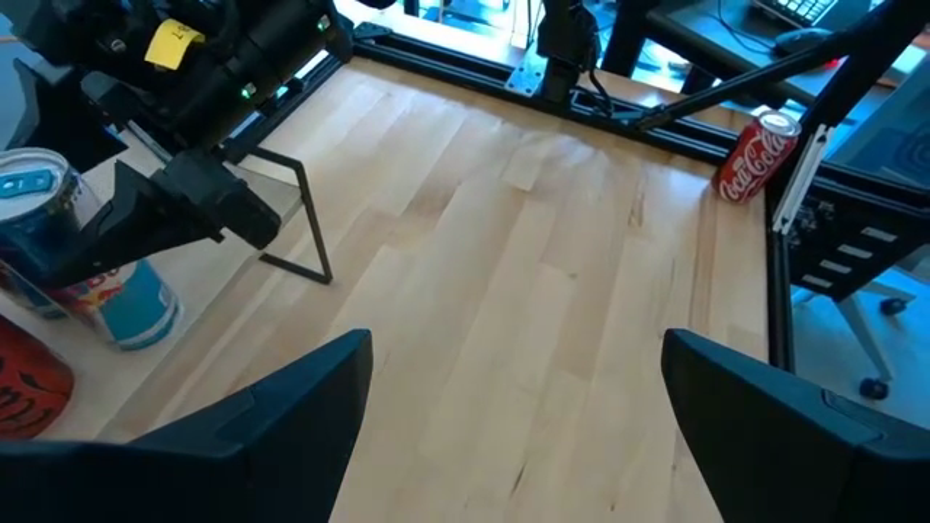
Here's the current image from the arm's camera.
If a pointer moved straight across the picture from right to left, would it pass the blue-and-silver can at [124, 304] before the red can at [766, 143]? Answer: No
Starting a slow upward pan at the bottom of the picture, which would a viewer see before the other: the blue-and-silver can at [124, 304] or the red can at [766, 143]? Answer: The blue-and-silver can
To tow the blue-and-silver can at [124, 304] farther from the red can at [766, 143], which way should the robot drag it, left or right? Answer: Left
